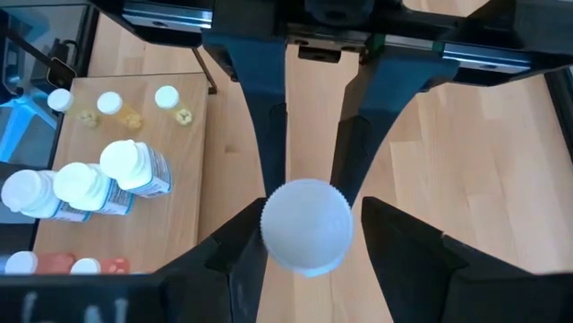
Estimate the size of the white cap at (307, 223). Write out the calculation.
True size ≈ 2.7 cm
Opposite edges: (286, 267), (328, 184)
Size in pixels = sqrt((328 - 286)^2 + (267 - 184)^2) = 93 px
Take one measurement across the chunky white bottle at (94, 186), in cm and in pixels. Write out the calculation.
True size ≈ 4.7 cm
Opposite edges: (90, 210), (98, 165)
Size in pixels = sqrt((98 - 90)^2 + (210 - 165)^2) = 46 px
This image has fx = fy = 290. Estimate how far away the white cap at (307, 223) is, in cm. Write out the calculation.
Distance = focal length * true size / size in pixels = 290 * 2.7 / 93 = 8.4 cm
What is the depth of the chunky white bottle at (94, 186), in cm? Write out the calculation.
Distance = focal length * true size / size in pixels = 290 * 4.7 / 46 = 29.6 cm
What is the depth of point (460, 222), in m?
0.373
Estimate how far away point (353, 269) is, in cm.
34.2
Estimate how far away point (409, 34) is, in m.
0.104
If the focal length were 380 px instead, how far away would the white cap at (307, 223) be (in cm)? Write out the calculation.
Distance = focal length * true size / size in pixels = 380 * 2.7 / 93 = 11.0 cm
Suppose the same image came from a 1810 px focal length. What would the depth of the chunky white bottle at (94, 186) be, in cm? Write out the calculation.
Distance = focal length * true size / size in pixels = 1810 * 4.7 / 46 = 184.9 cm
